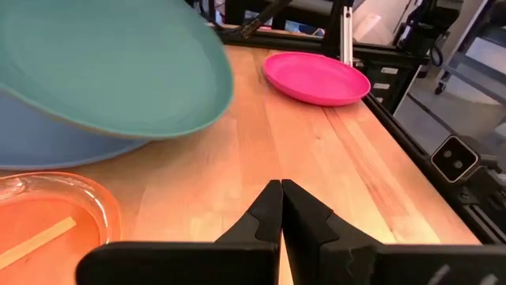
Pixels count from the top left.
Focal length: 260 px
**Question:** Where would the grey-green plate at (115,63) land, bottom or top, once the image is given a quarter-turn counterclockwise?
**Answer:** bottom

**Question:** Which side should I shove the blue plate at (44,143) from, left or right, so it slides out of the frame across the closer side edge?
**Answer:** right

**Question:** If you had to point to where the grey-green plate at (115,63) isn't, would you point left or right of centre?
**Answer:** right

